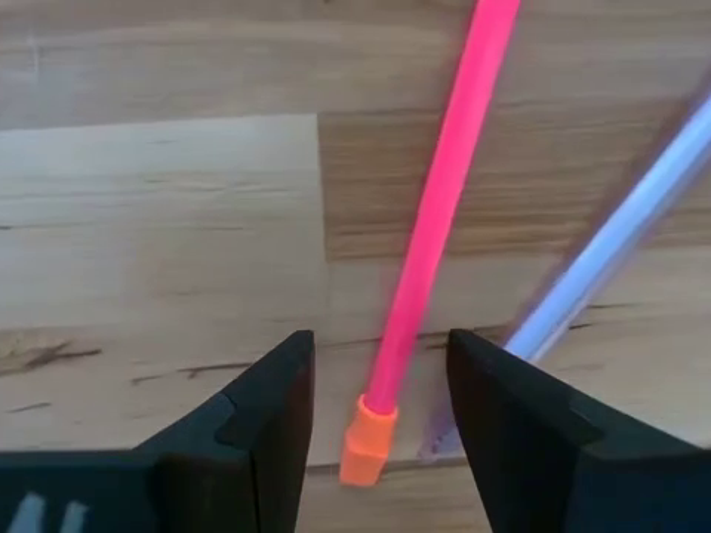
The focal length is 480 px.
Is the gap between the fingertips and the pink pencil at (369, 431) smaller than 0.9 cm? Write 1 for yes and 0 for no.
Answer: 0
